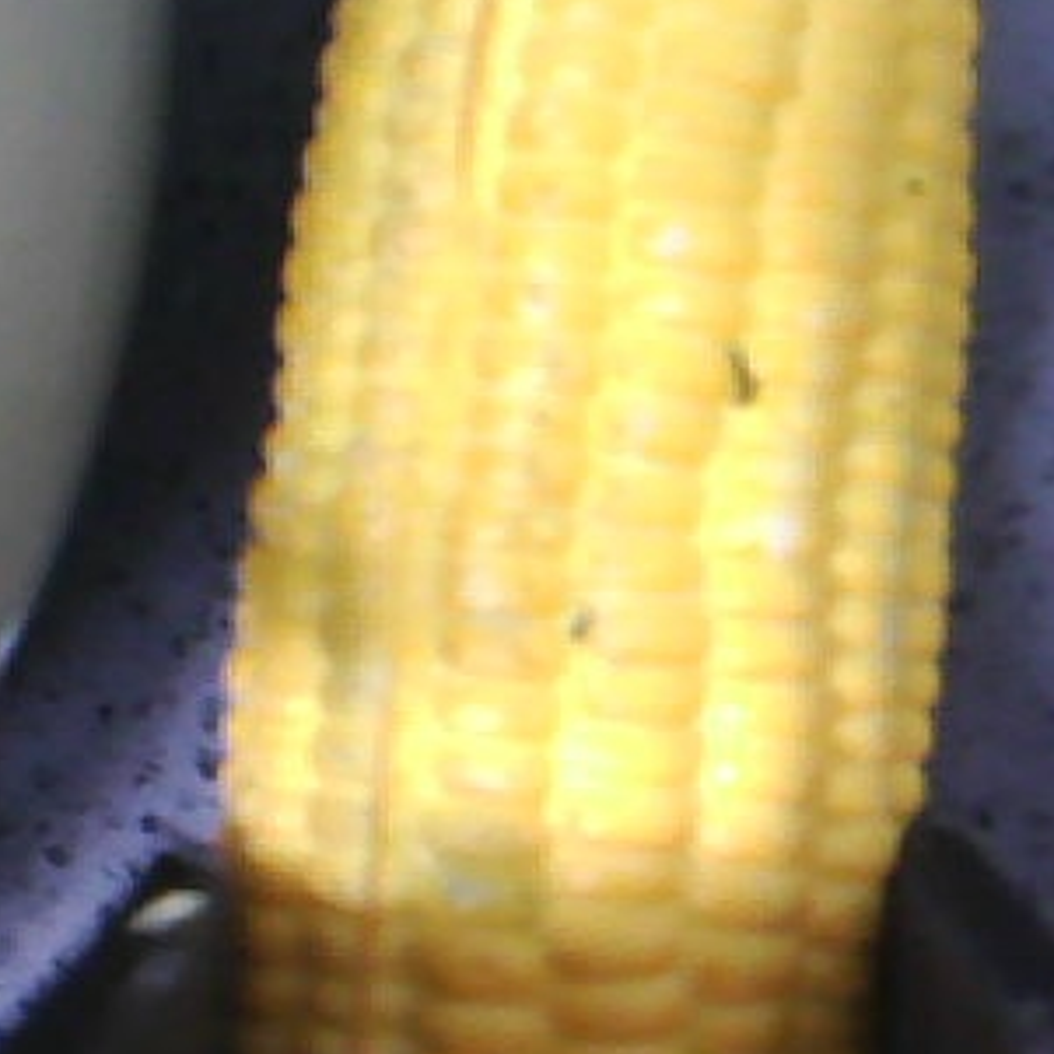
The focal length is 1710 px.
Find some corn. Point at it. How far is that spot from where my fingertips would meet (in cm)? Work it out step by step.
Where the fingertips would meet: at (555, 964), depth ≈ 11.7 cm
Corn: at (604, 397), depth ≈ 9.8 cm
Forward = object depth - fingertip depth = 9.8 - 11.7 = -1.9 cm
Right of the fingertips ≈ 0.3 cm
Down from the fingertips ≈ -3.8 cm
Straight-line distance = sqrt(forward^2 + right^2 + down^2) = sqrt((-1.9)^2 + 0.3^2 + (-3.8)^2) = 4.3 cm
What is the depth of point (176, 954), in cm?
9.7
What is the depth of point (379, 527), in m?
0.100
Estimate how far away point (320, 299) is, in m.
0.106
